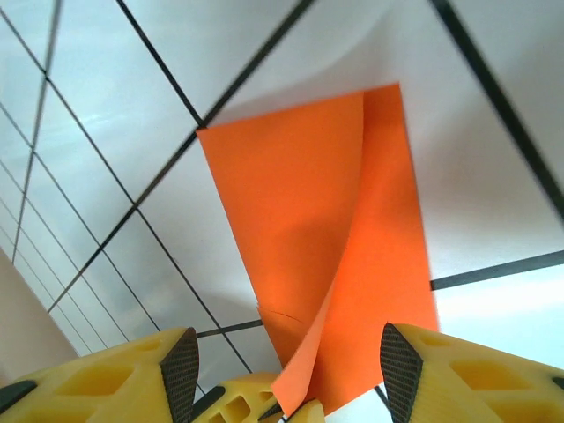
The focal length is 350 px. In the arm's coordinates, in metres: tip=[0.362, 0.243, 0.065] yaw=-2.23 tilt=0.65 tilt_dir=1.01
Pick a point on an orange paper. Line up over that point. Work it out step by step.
Orange paper: at (314, 178)
Spot straight below the gripper: (372, 249)
Error right in the image ≈ -0.026 m
Error up in the image ≈ 0.023 m
Image right, in the arm's axes = (cos(yaw), sin(yaw)) = (cos(-2.23), sin(-2.23)) = (-0.612, -0.790)
Image up, in the arm's axes = (-sin(yaw), cos(yaw)) = (0.790, -0.612)
Move = error right × image right + error up × image up = -0.026 × (-0.612, -0.790) + 0.023 × (0.790, -0.612) = (0.034, 0.006) m
New position = tip + move = (0.362, 0.243) + (0.034, 0.006) = (0.396, 0.249) m
Distance to move = √(0.034² + 0.006²) = 0.035 m
Already lined up (within 0.02 m)? 0.035 ≥ 0.02, so no
